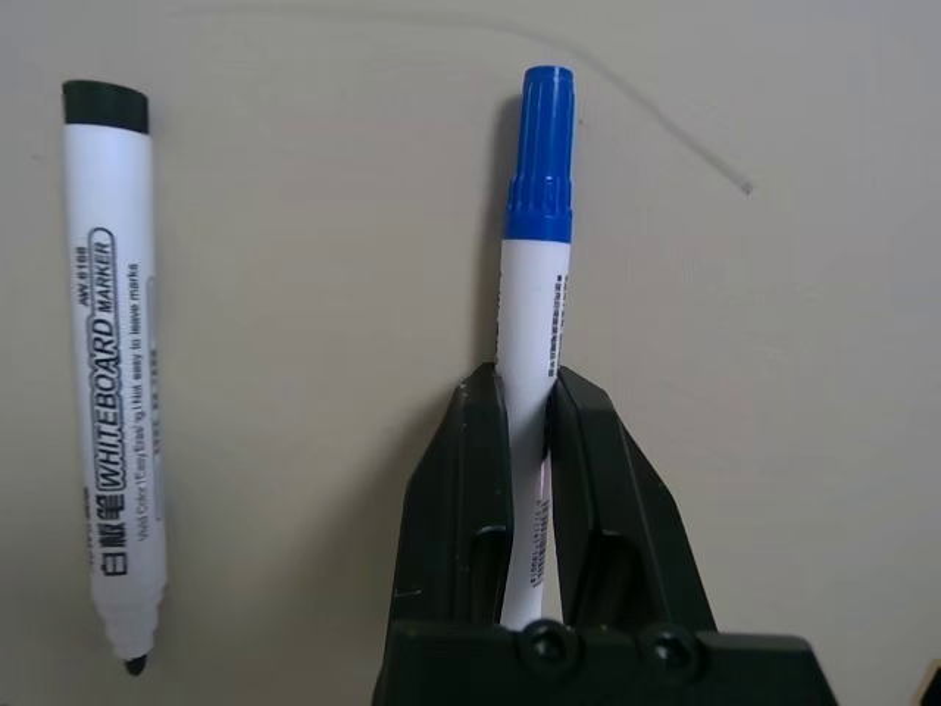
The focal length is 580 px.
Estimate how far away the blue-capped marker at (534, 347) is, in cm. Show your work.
Actual size: about 1.2 cm
Edges: (499, 345), (559, 349)
Size in pixels = sqrt((559 - 499)^2 + (349 - 345)^2) = 60 px
Depth = focal length * actual size / size in pixels = 580 * 1.2 / 60 = 11.6 cm
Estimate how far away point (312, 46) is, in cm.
11.6
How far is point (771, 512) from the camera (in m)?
0.144
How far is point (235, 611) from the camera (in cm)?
13.1
